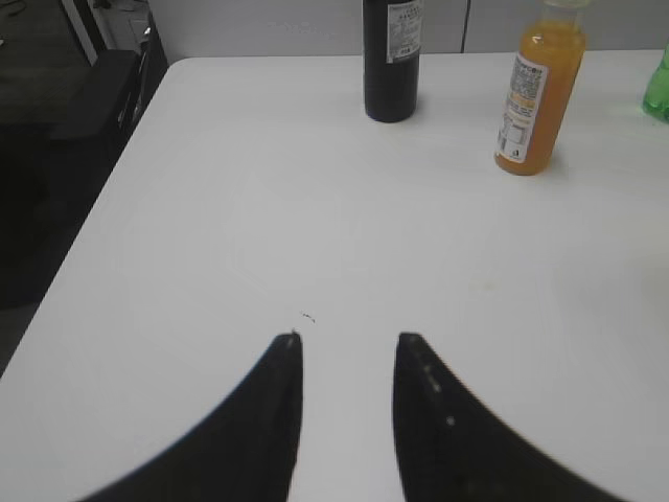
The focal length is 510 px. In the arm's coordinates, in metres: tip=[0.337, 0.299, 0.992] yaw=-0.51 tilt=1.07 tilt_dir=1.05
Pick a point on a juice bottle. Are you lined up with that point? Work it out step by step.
Juice bottle: at (538, 99)
Spot straight below the gripper: below the picture
Gap right in the picture ≈ 0.169 m
Gap up in the picture ≈ 0.323 m
Picture right, in the arm's axes = (cos(yaw), sin(yaw)) = (cos(-0.51), sin(-0.51)) = (0.873, -0.488)
Picture up, in the arm's axes = (-sin(yaw), cos(yaw)) = (0.488, 0.873)
Move = gap right * picture right + gap up * picture up = 0.169 * (0.873, -0.488) + 0.323 * (0.488, 0.873) = (0.305, 0.200) m
New position = tip + move = (0.337, 0.299) + (0.305, 0.200) = (0.642, 0.499) m
Length of the move = sqrt(0.305^2 + 0.200^2) = 0.365 m
Lined up (within 0.02 m)? 0.365 >= 0.02, so no
